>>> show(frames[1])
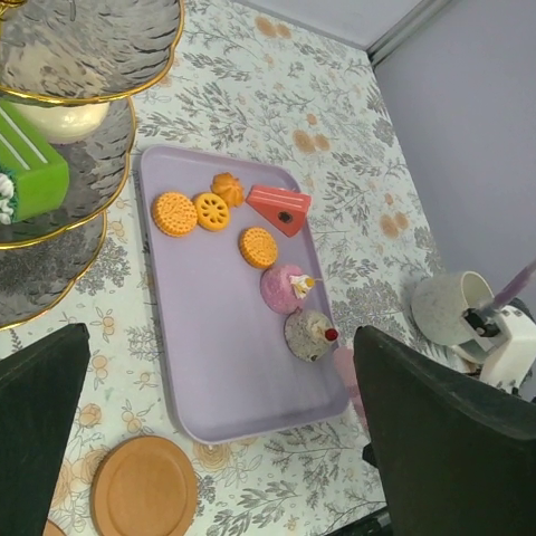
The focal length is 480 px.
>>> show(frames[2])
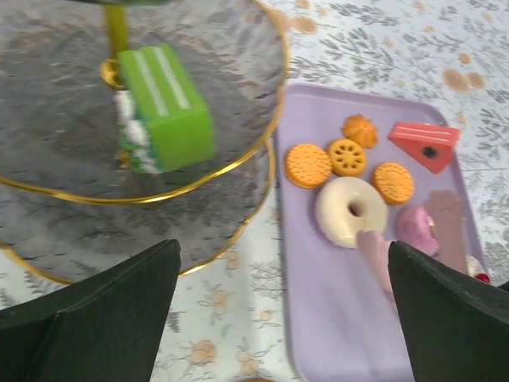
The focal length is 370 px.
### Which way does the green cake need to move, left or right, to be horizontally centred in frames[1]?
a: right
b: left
a

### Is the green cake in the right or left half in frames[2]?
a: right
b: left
b

